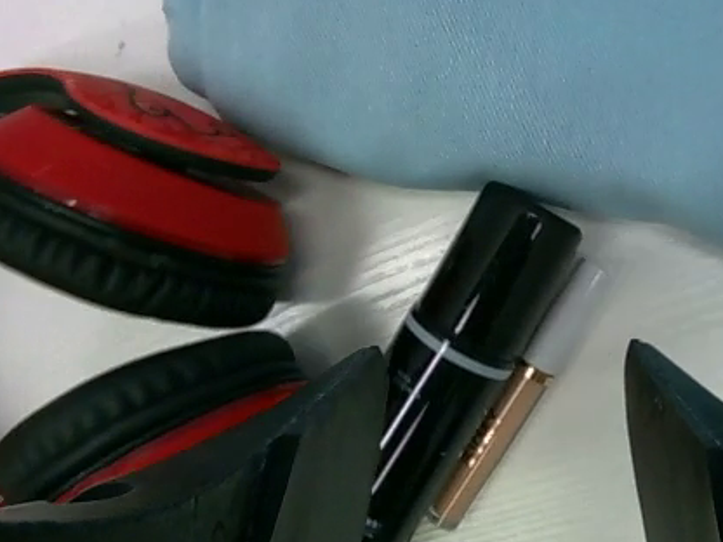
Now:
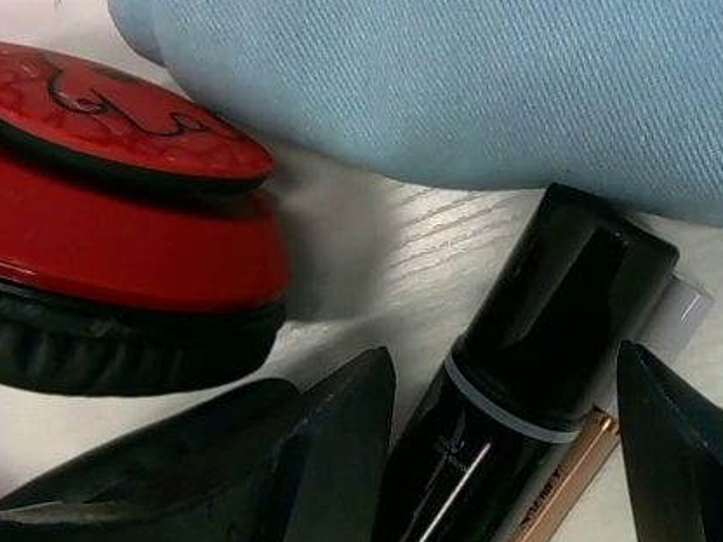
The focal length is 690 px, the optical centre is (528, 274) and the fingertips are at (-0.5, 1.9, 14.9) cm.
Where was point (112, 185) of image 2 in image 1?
[171, 166]
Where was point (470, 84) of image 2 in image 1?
[425, 105]
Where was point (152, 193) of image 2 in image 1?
[196, 174]
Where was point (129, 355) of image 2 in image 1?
[173, 285]
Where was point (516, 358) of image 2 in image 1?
[460, 309]
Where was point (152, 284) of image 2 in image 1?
[194, 232]
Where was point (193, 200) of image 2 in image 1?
[226, 186]
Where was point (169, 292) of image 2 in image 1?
[206, 240]
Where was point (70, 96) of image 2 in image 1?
[144, 105]
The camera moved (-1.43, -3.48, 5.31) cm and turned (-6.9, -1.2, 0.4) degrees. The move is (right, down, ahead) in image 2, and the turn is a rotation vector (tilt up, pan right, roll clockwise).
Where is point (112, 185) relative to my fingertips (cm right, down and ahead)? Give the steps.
Same point in image 1: (171, 166)
Lens distortion: small
Without the rotation = (171, 166) rotated by (6.9, 1.2, -0.4) degrees = (179, 83)
Parallax in y = 83 − 185 = -102 px
Pixels from centre = 83 − 274 = -191 px
Depth = (focal length × move down − pixels from centre × move ahead) ÷ parallax = (690 × (-3.48) − (-191) × 5.31) ÷ (-102) = (-2401.2 − (-1014.21)) ÷ (-102) = -1386.99 ÷ (-102) = 13.6 cm
Right of the camera = (x − centre x) × depth ÷ focal length = (112 − 528) × 13.6 ÷ 690 = -8.2 cm
Down from the camera = (y − centre y) × depth ÷ focal length = (185 − 274) × 13.6 ÷ 690 = -1.8 cm
Offset = (right, down, depth) − fingertips = (-8.2, -1.8, 13.6) − (-0.5, 1.9, 14.9) = (-7.7, -3.7, -1.3) cm
Is that point where the fingertips would close? no
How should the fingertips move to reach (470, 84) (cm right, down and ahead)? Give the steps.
Same point in image 1: (425, 105)
Lens distortion: small
Without the rotation = (425, 105) rotated by (6.9, 1.2, -0.4) degrees = (435, 15)
Parallax in y = 15 − 84 = -69 px
Pixels from centre = 15 − 274 = -259 px
Depth = (focal length × move down − pixels from centre × move ahead) ÷ parallax = (690 × (-3.48) − (-259) × 5.31) ÷ (-69) = (-2401.2 − (-1375.29)) ÷ (-69) = -1025.91 ÷ (-69) = 14.9 cm
Right of the camera = (x − centre x) × depth ÷ focal length = (470 − 528) × 14.9 ÷ 690 = -1.3 cm
Down from the camera = (y − centre y) × depth ÷ focal length = (84 − 274) × 14.9 ÷ 690 = -4.1 cm
Offset = (right, down, depth) − fingertips = (-1.3, -4.1, 14.9) − (-0.5, 1.9, 14.9) = (-0.8, -6.0, 0.0) cm
Is that point where the fingertips would close? no
